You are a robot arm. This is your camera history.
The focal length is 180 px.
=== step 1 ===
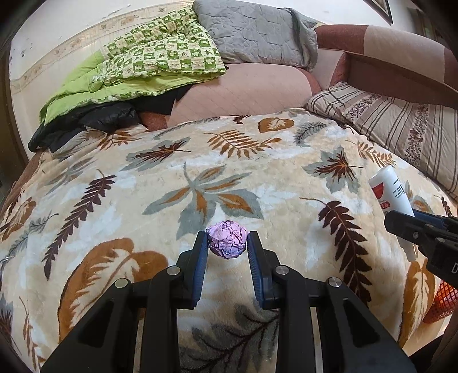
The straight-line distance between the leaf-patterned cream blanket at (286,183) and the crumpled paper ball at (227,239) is 185 mm.
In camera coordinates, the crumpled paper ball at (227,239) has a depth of 108 mm.
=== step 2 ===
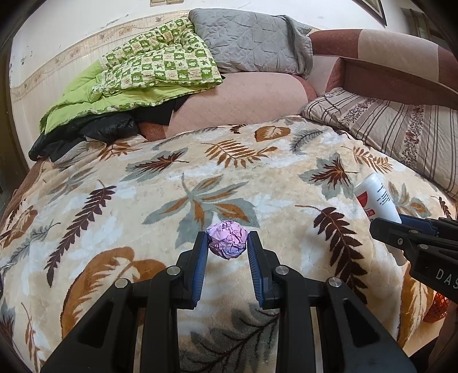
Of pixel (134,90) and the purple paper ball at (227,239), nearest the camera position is the purple paper ball at (227,239).
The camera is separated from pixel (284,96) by 634 mm.
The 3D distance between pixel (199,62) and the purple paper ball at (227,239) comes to 611 mm.
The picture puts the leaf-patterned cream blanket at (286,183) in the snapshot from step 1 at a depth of 263 mm.
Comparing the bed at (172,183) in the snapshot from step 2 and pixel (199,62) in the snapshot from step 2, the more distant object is pixel (199,62) in the snapshot from step 2.
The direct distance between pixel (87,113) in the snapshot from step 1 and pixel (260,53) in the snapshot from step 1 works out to 727 mm.
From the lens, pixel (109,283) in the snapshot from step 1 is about 129 mm away.
